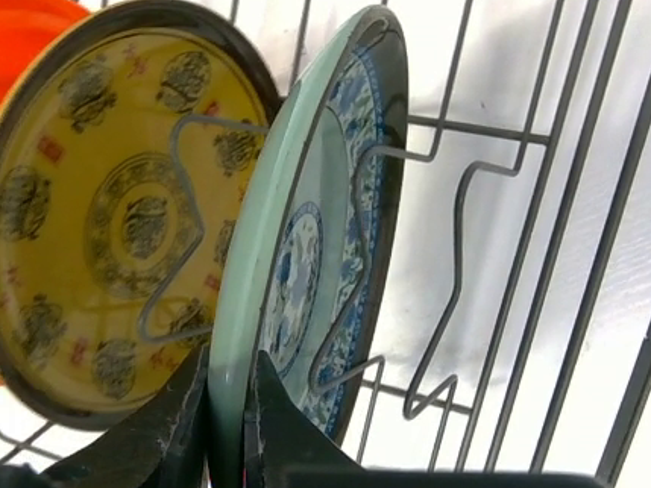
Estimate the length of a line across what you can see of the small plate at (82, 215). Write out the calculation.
Real size ~ 13.4 cm
Edge pixels: (41, 412), (169, 1)
Apparent size = sqrt((169 - 41)**2 + (412 - 1)**2) = 430 px
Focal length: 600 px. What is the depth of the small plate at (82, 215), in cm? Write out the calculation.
Distance = focal length * real size / apparent size = 600 * 13.4 / 430 = 18.7 cm
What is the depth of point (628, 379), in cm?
23.4
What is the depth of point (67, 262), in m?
0.195
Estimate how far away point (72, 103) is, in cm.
17.7
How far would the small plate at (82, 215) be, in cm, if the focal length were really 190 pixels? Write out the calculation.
Distance = focal length * real size / apparent size = 190 * 13.4 / 430 = 5.9 cm
